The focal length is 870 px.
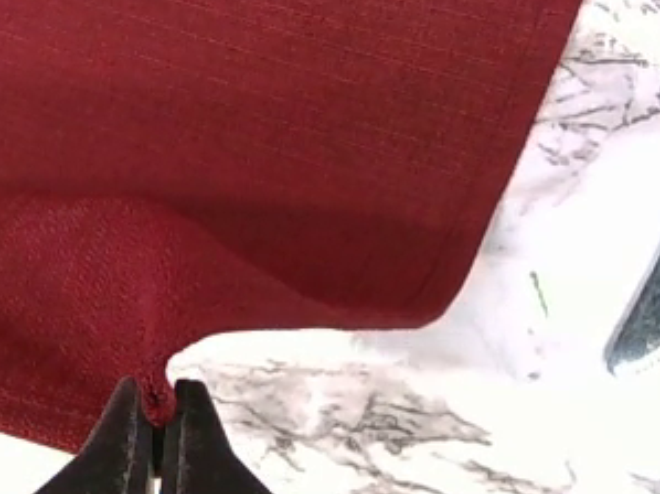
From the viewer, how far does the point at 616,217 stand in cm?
25.4

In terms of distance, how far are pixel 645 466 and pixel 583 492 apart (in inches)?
0.76

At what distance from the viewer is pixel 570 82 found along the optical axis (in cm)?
25.1

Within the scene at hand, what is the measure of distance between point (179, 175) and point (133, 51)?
0.134 feet

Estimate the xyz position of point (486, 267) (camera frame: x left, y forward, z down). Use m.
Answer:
(-0.045, 0.265, 0.006)

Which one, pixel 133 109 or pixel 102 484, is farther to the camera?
pixel 133 109

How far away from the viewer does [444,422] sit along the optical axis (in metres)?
0.276

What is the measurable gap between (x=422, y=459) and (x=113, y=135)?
142mm

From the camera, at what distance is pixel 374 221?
0.841 feet

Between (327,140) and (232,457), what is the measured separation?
0.161 metres

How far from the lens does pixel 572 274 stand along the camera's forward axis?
10.22 inches

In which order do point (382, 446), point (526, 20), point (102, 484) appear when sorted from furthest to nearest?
point (382, 446) > point (526, 20) > point (102, 484)

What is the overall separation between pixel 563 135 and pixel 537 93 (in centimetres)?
1.4

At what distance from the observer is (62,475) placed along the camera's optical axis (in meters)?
0.096

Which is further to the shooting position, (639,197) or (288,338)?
(288,338)

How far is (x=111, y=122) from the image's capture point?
10.43 inches

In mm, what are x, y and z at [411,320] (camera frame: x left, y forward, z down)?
(-24, 264, 22)

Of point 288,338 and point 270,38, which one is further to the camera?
point 288,338

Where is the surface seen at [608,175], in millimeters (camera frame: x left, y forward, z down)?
(-76, 253, -19)

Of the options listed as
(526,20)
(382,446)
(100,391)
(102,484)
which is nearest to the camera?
(102,484)

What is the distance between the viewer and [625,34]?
9.68 inches

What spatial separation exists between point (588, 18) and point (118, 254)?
0.467ft

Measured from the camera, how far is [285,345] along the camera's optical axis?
285 millimetres
